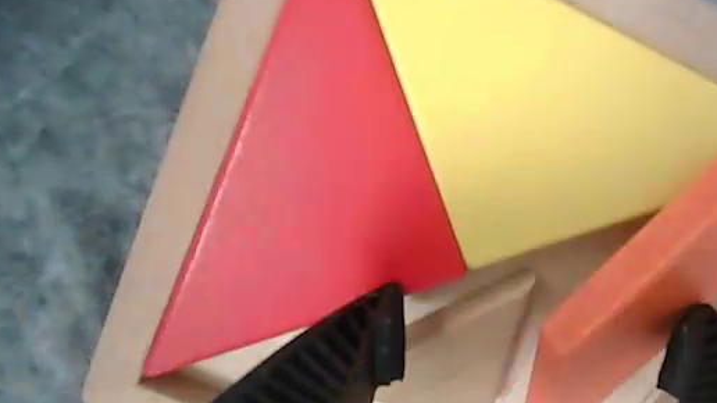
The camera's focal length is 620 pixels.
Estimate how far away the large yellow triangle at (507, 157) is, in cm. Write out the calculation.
Real size ≈ 4.6 cm
Opposite edges: (460, 246), (585, 15)
Size in pixels = √((585 − 460)² + (246 − 15)²) = 263 px
Distance = focal length × real size / size in pixels = 620 × 4.6 / 263 = 10.8 cm
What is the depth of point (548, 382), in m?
0.11
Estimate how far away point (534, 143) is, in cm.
11.1
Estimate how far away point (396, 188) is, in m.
0.11
